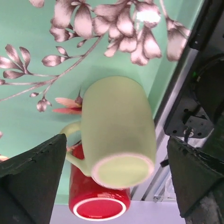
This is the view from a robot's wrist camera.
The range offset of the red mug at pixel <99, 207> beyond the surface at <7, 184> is 18.6 centimetres.
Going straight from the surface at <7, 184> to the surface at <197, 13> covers 19.5 centimetres.
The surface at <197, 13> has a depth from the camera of 18.0 centimetres.
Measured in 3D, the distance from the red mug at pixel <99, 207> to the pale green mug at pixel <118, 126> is 13.7 centimetres.
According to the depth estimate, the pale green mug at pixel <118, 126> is 18.1 centimetres from the camera.
